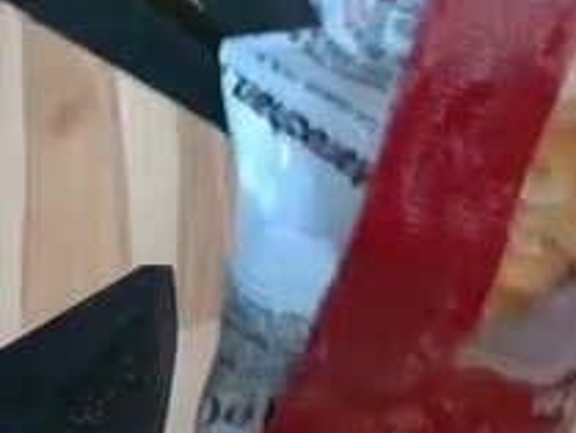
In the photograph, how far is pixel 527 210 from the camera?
0.289 ft

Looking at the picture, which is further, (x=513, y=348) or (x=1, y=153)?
(x=1, y=153)

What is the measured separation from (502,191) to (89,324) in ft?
0.138

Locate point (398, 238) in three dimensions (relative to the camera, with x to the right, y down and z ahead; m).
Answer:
(0.011, 0.002, 0.092)

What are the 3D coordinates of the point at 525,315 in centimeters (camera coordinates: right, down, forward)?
(2.4, 1.0, 9.2)

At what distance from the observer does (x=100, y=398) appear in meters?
0.083

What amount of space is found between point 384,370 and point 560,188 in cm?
2.6

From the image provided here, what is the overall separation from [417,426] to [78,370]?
38 mm

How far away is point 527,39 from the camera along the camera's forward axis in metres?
0.084

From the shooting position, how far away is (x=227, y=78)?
0.108 m

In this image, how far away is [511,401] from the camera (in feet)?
0.318

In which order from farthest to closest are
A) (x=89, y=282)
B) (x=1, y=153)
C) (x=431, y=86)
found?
(x=1, y=153), (x=89, y=282), (x=431, y=86)

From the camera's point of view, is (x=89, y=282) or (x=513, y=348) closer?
(x=513, y=348)

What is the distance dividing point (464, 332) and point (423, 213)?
1.3 cm

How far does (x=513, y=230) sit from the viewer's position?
0.089 meters

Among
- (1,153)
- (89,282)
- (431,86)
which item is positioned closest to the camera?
(431,86)

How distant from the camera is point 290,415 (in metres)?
0.101

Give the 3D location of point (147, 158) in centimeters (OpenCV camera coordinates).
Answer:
(-4.8, -2.0, 31.6)

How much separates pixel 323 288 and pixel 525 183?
0.083ft

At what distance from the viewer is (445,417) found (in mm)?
97

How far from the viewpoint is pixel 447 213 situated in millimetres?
90

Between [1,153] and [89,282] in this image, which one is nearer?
[89,282]
